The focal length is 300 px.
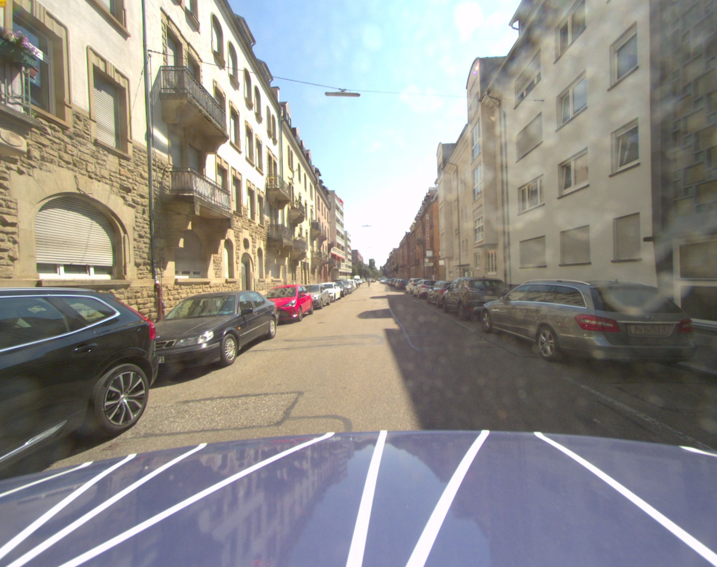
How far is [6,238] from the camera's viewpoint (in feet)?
21.0

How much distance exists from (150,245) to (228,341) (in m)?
6.10

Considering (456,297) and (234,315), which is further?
(456,297)

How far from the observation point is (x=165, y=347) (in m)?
5.31

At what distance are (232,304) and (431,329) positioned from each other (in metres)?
5.76

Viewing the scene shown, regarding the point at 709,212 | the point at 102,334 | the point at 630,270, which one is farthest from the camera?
the point at 630,270

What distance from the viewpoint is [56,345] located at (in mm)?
3094

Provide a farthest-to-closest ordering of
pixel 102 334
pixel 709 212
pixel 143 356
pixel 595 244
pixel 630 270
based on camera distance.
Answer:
pixel 595 244, pixel 630 270, pixel 709 212, pixel 143 356, pixel 102 334

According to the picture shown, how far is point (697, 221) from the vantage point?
648 cm

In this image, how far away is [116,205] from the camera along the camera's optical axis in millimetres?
9056

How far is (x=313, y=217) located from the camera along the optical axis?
1548 inches

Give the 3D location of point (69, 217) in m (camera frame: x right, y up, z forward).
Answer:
(-6.93, 1.61, 7.92)

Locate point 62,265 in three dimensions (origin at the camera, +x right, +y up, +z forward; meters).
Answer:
(-6.90, 0.42, 7.72)

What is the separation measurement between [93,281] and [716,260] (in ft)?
53.6

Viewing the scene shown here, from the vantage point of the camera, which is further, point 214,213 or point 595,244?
point 214,213

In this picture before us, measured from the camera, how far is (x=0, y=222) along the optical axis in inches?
250

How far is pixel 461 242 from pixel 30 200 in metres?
25.5

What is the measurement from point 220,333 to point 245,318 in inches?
34.2

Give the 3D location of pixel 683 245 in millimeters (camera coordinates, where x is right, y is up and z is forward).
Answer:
(8251, 957, 6910)

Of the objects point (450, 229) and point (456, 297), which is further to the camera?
point (450, 229)

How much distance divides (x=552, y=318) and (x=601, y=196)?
756 centimetres

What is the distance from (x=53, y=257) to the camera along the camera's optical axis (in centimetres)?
751

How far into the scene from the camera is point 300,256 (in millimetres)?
27693
